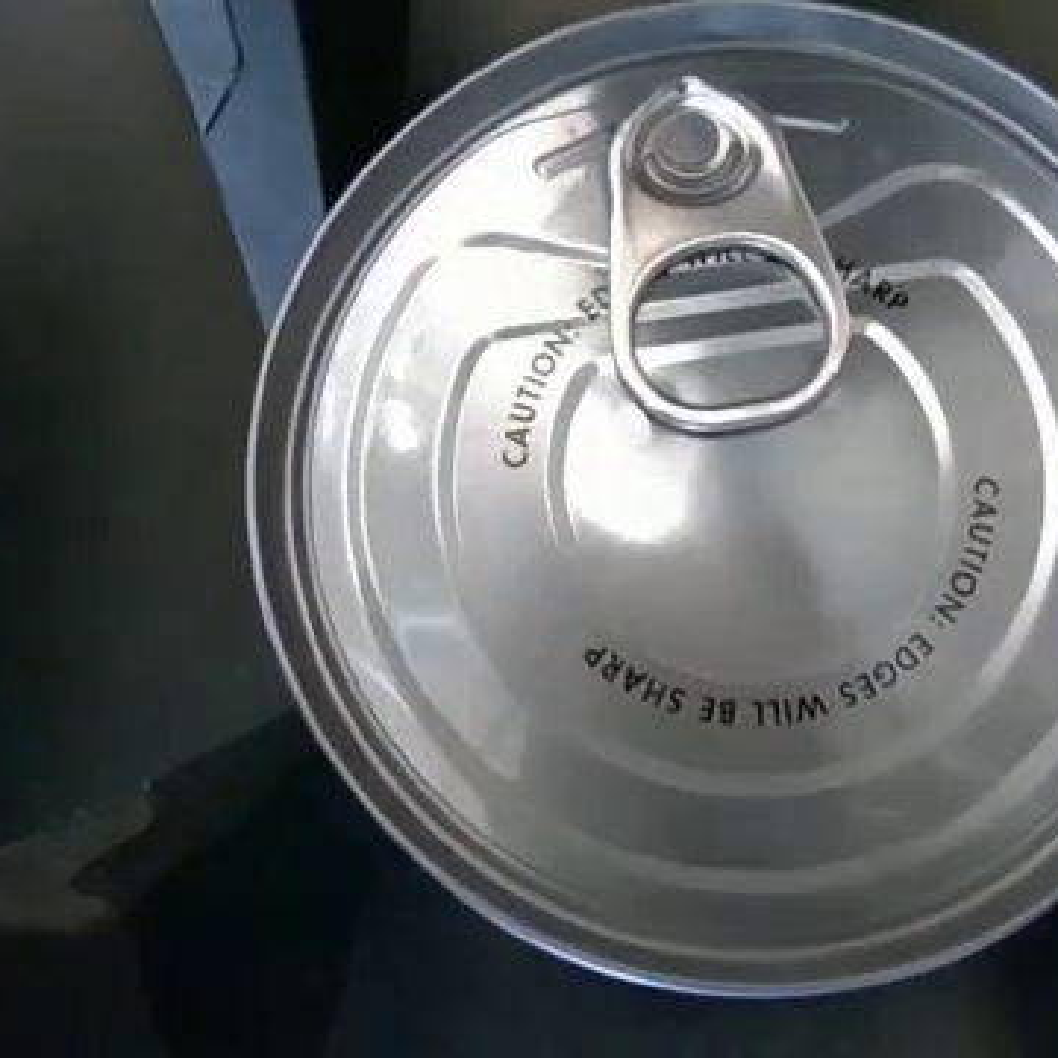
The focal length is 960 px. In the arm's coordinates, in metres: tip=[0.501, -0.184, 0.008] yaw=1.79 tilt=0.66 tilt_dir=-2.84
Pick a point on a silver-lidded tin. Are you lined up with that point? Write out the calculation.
Silver-lidded tin: pixel (756, 562)
Where the gripper would land if lowered straight down: (725, 703)
Offset right in the picture ≈ 0.002 m
Offset up in the picture ≈ 0.008 m
Picture right, in the arm's axes = (cos(yaw), sin(yaw)) = (cos(1.79), sin(1.79)) = (-0.217, 0.976)
Picture up, in the arm's axes = (-sin(yaw), cos(yaw)) = (-0.976, -0.217)
Move = offset right × picture right + offset up × picture up = 0.002 × (-0.217, 0.976) + 0.008 × (-0.976, -0.217) = (-0.008, 0.000) m
Goal = tip + move = (0.501, -0.184) + (-0.008, 0.000) = (0.493, -0.184) m
Distance to move = √((-0.008)² + 0.000²) = 0.008 m
Lined up (within 0.02 m)? 0.008 < 0.02, so yes
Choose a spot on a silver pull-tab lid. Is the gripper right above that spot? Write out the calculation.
Silver pull-tab lid: pixel (703, 180)
Where the gripper would land if lowered straight down: (725, 703)
Offset right in the picture ≈ -0.001 m
Offset up in the picture ≈ 0.039 m
Picture right, in the arm's axes = (cos(yaw), sin(yaw)) = (cos(1.79), sin(1.79)) = (-0.217, 0.976)
Picture up, in the arm's axes = (-sin(yaw), cos(yaw)) = (-0.976, -0.217)
Move = offset right × picture right + offset up × picture up = -0.001 × (-0.217, 0.976) + 0.039 × (-0.976, -0.217) = (-0.038, -0.009) m
Goal = tip + move = (0.501, -0.184) + (-0.038, -0.009) = (0.463, -0.193) m
Distance to move = √((-0.038)² + (-0.009)²) = 0.039 m
Lined up (within 0.02 m)? 0.039 ≥ 0.02, so no
